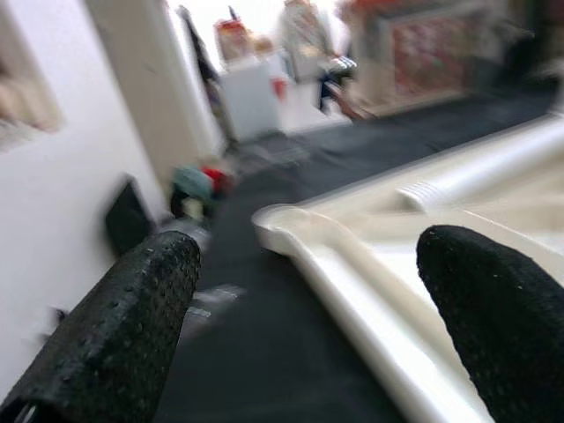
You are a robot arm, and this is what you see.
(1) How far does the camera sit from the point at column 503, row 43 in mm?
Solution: 837 millimetres.
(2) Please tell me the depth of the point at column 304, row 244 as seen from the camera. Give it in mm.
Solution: 390 millimetres.
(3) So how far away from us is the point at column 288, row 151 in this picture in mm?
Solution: 763 millimetres.
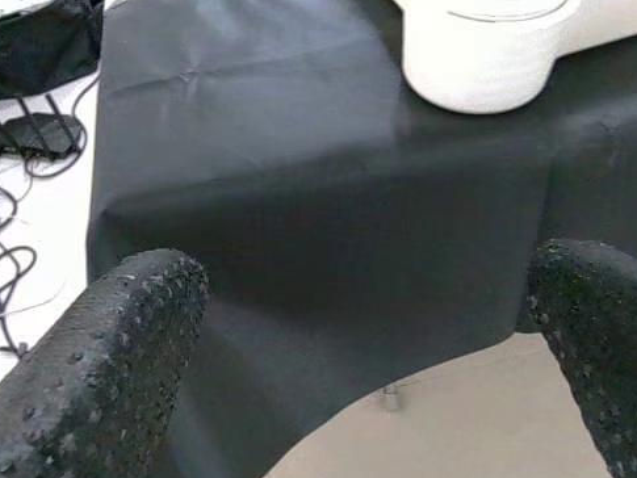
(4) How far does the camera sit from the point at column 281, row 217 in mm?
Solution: 220 millimetres.
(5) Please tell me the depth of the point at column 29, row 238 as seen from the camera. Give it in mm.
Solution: 1070 millimetres.
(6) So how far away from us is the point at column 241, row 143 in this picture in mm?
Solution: 224 millimetres.
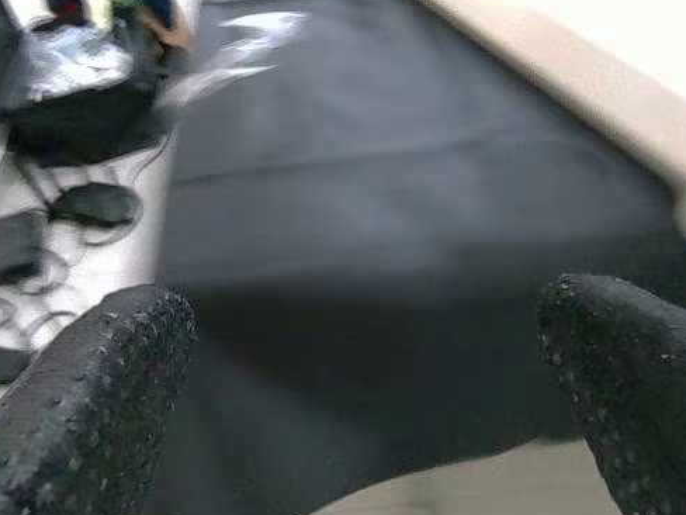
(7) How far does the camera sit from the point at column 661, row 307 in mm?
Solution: 83 millimetres.
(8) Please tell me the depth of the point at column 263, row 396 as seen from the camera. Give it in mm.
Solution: 226 millimetres.
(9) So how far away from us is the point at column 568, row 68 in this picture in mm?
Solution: 292 millimetres.
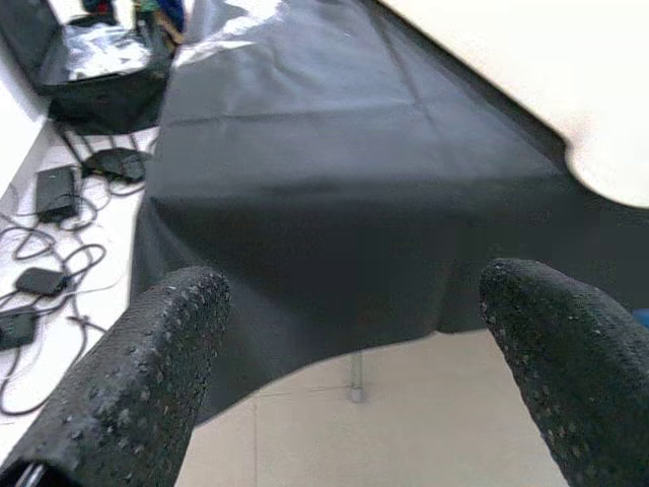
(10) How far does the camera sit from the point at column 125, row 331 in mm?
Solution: 68 millimetres.
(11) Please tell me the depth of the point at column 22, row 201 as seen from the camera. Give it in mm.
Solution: 1101 millimetres.
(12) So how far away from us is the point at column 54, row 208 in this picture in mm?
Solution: 1049 millimetres.
